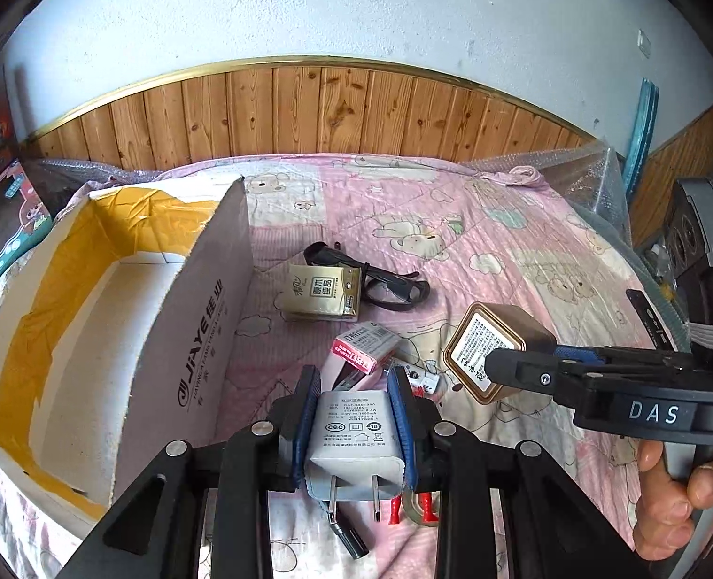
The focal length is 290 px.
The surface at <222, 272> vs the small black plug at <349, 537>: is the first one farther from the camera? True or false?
True
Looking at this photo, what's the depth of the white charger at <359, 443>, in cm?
The camera is 7.8cm from the white charger at <359, 443>.
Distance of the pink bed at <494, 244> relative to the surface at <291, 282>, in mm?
327mm or so.
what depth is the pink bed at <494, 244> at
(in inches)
The pink bed at <494, 244> sits about 16.7in away.
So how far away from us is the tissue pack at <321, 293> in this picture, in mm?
I'd say 276mm.
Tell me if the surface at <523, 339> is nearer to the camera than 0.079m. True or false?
False
